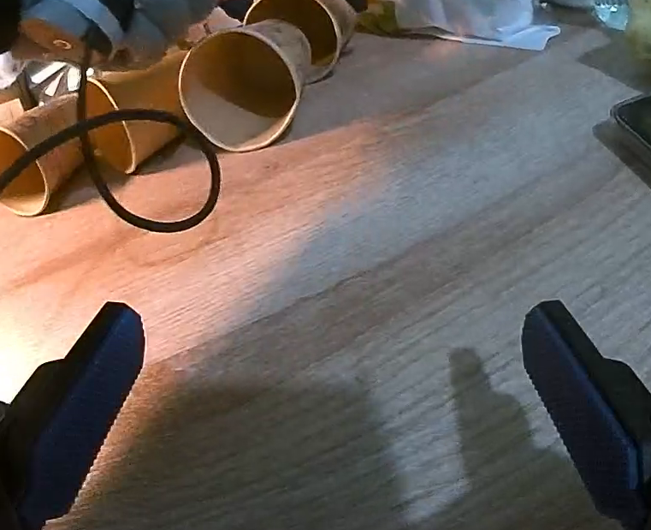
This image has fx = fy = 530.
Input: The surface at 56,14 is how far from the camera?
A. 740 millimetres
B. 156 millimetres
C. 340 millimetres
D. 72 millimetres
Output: B.
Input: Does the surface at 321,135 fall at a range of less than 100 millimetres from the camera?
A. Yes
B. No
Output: B.
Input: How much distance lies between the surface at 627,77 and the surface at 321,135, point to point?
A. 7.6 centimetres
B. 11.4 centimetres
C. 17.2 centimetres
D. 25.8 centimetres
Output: C.
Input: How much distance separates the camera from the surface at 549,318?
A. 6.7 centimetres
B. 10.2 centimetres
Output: B.
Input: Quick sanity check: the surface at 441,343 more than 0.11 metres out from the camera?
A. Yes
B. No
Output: A.
